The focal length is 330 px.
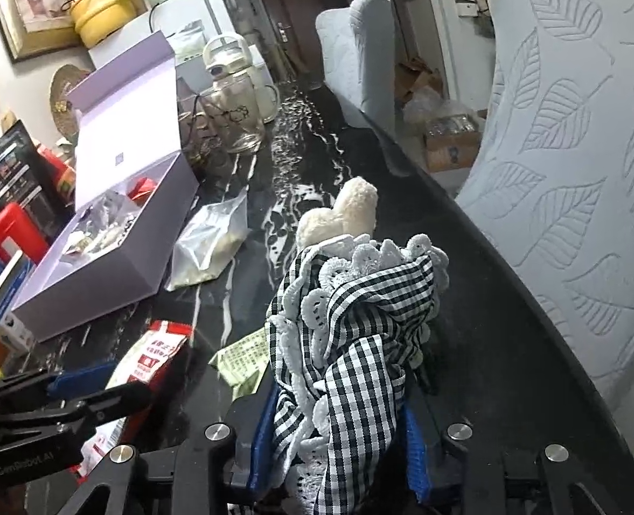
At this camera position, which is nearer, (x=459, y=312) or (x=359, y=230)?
(x=359, y=230)

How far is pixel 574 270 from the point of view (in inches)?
12.18

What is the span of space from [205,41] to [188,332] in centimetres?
83.1

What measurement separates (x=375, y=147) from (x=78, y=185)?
480 mm

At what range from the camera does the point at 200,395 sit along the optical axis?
0.182 meters

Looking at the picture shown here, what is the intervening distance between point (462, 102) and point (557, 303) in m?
1.895

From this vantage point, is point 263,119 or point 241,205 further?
point 263,119

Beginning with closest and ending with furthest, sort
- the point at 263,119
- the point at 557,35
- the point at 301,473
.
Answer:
the point at 301,473 < the point at 557,35 < the point at 263,119

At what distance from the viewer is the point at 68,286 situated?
0.860 ft

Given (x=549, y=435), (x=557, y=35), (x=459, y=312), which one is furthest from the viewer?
(x=557, y=35)

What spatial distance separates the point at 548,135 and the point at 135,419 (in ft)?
1.724

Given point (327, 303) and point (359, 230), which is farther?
point (359, 230)

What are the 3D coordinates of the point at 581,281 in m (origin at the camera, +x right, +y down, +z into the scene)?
(0.310, 0.022, 0.299)

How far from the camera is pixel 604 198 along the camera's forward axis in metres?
0.266

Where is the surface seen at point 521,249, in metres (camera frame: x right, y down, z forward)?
(0.282, -0.015, 0.397)

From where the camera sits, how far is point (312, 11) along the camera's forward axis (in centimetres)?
307.2

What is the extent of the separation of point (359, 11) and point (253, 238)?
44.1cm

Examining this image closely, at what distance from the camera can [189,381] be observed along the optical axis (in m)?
0.192

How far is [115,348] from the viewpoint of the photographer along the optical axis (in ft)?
0.800

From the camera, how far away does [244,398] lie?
0.296ft

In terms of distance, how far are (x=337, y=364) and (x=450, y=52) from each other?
209.6 centimetres

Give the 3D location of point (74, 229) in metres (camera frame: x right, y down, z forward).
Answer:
(-0.345, -0.046, 0.378)

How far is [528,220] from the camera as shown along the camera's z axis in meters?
0.384
